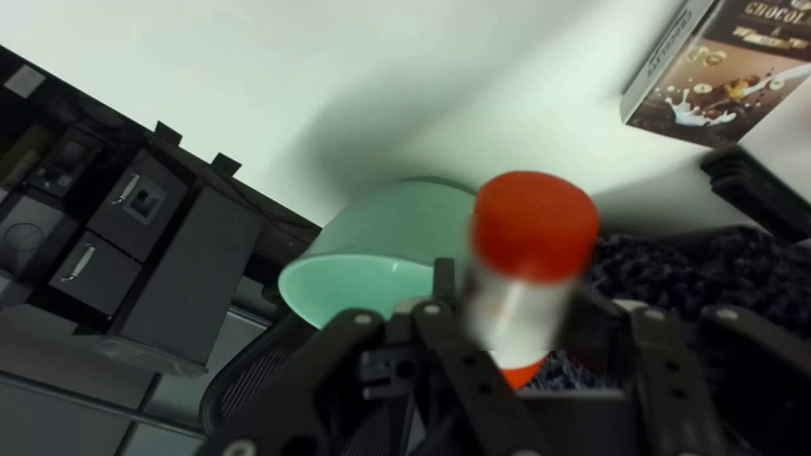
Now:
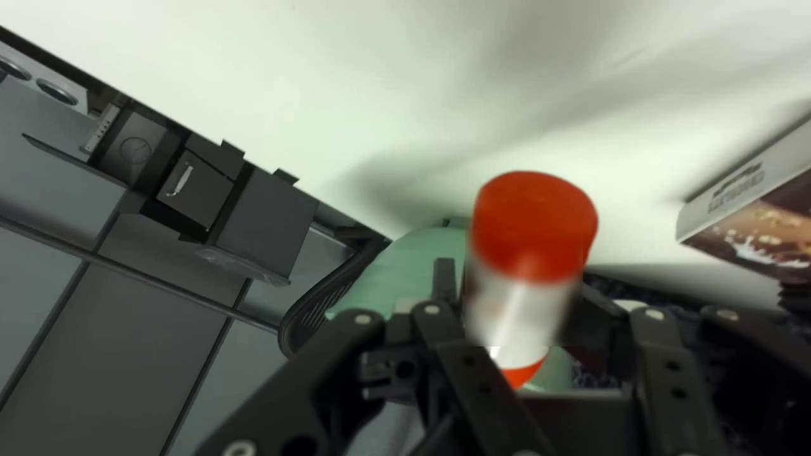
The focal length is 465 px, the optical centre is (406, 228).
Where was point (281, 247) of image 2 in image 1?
[197, 332]
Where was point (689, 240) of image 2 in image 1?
[634, 117]
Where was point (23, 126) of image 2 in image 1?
out of view
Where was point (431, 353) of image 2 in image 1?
on the gripper
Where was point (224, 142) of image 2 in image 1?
[159, 124]
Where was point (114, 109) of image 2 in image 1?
[2, 192]
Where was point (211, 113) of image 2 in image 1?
[150, 81]
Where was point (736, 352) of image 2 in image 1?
on the gripper
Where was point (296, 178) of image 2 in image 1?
[238, 164]
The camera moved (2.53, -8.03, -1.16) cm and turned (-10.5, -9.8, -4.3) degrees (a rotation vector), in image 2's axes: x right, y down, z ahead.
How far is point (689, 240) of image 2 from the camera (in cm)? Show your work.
Match in image 1: (634, 117)
Lens distortion: small
Corrected for the turn = (634, 117) rotated by (10.5, 9.8, 4.3) degrees = (776, 27)
Disparity in y = 27 - 240 = -213 px
Pixels from centre = 27 - 228 = -201 px
Depth = (focal length * move down - pixels from centre * move ahead) / disparity = (465 * (-8.03) - (-201) * (-1.16)) / (-213) = (-3733.95 - 233.16) / (-213) = -3967.11 / (-213) = 18.6 cm
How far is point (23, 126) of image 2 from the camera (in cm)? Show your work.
Match in image 1: out of view, so can't triangulate
Estimated depth: about 181.2 cm
